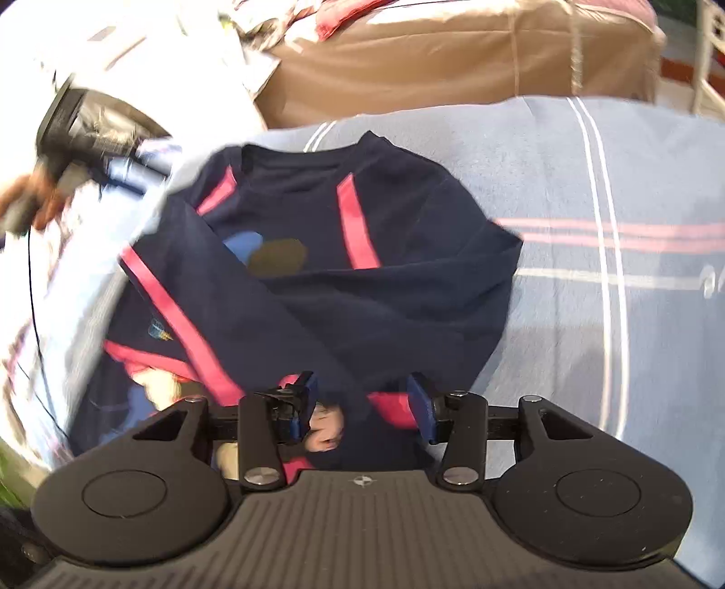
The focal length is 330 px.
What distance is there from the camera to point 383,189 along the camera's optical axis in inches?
11.71

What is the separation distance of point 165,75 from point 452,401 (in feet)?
3.656

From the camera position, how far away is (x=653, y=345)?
16.7cm

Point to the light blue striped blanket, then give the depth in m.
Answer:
[589,317], 0.196 m

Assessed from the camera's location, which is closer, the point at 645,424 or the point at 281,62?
the point at 645,424

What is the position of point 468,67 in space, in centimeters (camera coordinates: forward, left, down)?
(79.2, -30.0, -68.3)

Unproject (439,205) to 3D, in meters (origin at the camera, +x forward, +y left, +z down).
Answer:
(0.264, -0.060, -0.078)

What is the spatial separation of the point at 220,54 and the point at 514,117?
1044 millimetres

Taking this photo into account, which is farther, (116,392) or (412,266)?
(116,392)

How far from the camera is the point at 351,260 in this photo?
0.913 ft

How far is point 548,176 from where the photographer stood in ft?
0.840

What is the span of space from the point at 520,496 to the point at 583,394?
17.2 centimetres

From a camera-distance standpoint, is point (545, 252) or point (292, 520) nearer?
point (292, 520)

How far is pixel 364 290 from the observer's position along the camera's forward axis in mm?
262

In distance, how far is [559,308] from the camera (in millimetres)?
208

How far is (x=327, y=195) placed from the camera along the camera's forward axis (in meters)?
0.320

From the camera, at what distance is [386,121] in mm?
373

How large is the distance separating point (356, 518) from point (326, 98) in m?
1.253
